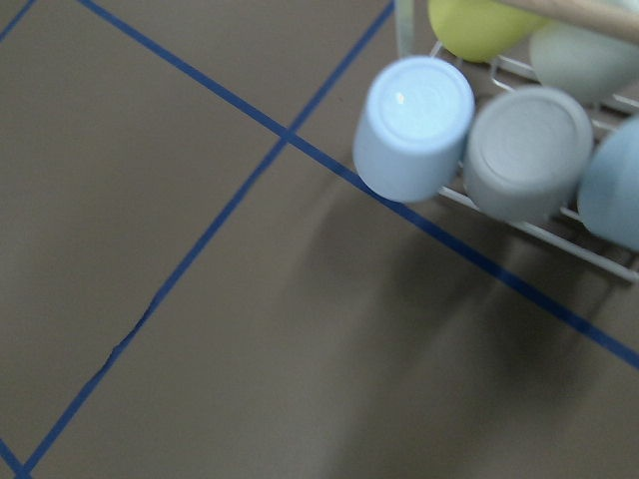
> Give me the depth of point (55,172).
0.488 meters
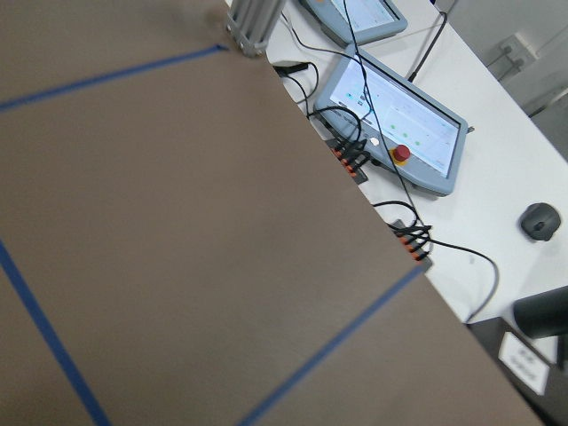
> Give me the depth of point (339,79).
0.761 meters
